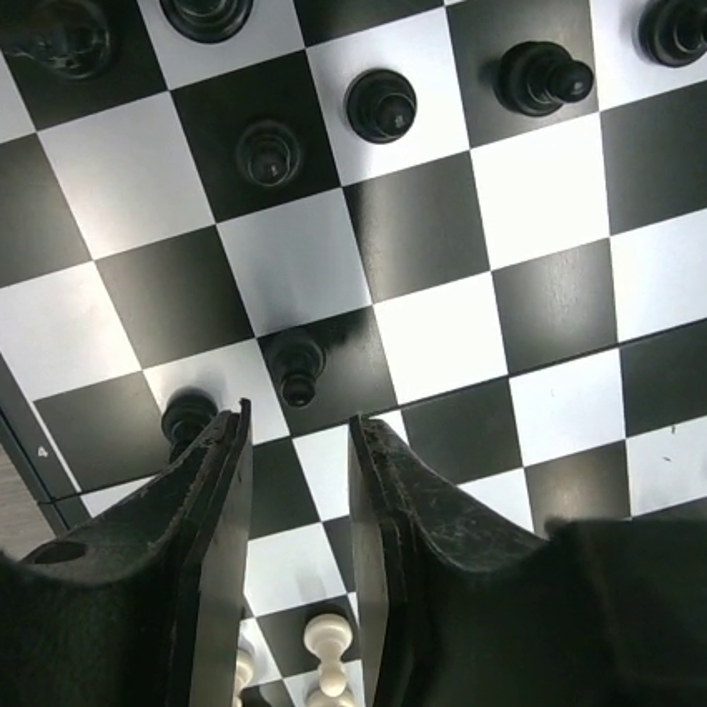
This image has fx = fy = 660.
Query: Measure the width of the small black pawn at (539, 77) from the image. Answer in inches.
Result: 0.6 in
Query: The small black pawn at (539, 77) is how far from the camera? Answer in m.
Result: 0.137 m
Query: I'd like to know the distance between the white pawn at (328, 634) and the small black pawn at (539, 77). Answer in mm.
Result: 173 mm
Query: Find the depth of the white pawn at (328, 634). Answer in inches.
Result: 8.3 in
